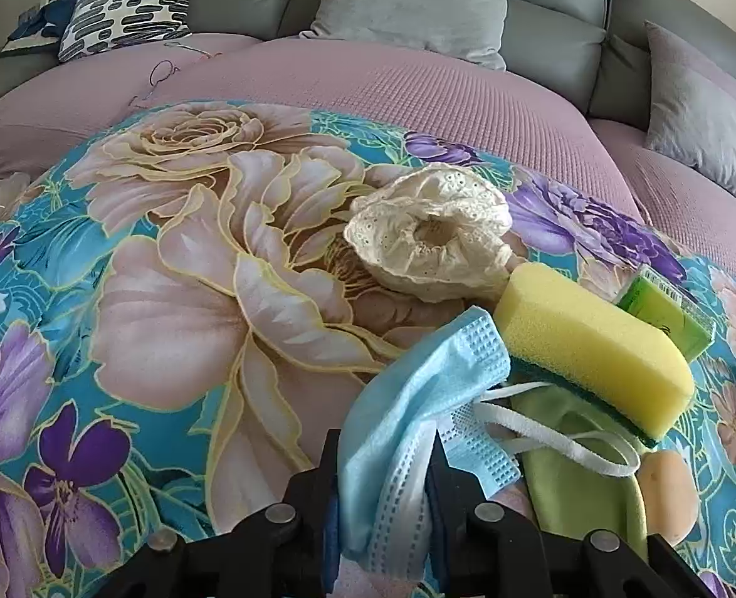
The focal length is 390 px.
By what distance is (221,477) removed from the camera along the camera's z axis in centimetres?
13.1

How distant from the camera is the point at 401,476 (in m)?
0.089

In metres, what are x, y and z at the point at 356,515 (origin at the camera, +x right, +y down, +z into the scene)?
(-0.003, 0.054, 0.086)

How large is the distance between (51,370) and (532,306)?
22.4 cm

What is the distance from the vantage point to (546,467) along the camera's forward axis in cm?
13.7

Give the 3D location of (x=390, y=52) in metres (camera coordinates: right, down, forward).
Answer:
(0.035, -0.430, 0.569)

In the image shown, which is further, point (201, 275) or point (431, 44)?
point (431, 44)

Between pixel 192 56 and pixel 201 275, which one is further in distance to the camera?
pixel 192 56

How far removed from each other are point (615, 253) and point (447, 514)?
27.8 cm

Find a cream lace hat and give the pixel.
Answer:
(431, 237)

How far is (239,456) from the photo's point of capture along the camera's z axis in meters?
0.138

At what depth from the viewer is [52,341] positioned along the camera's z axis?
0.509 ft

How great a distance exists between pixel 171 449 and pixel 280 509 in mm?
86

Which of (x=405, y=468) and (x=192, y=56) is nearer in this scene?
(x=405, y=468)

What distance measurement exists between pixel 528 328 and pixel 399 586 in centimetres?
10.8

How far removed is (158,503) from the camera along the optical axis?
0.384 feet

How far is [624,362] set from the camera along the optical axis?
121mm

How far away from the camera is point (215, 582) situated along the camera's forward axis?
59mm

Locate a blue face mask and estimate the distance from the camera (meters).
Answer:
(418,407), 0.104 meters
